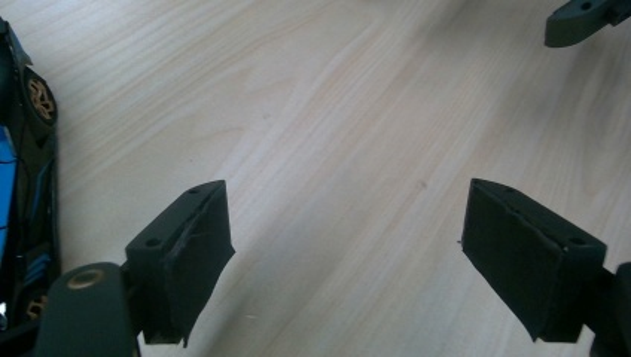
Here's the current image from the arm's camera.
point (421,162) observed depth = 171 mm
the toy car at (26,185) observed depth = 115 mm
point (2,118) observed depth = 114 mm
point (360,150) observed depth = 167 mm
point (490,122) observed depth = 190 mm
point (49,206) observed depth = 126 mm
